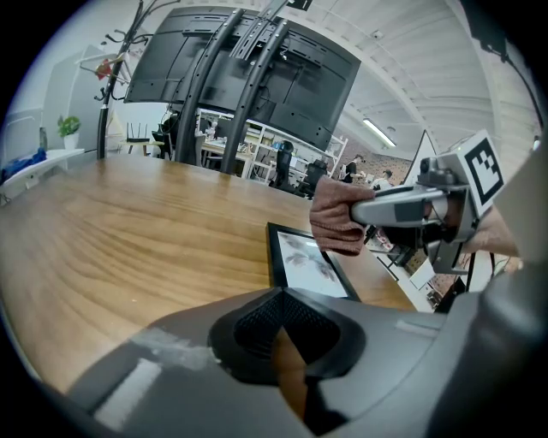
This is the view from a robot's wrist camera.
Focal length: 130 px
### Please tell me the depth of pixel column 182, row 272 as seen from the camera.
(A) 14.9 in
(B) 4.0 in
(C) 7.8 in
(B) 4.0 in

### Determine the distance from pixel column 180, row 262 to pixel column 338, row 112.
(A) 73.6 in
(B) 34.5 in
(B) 34.5 in

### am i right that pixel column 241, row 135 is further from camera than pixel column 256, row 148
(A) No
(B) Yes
(A) No

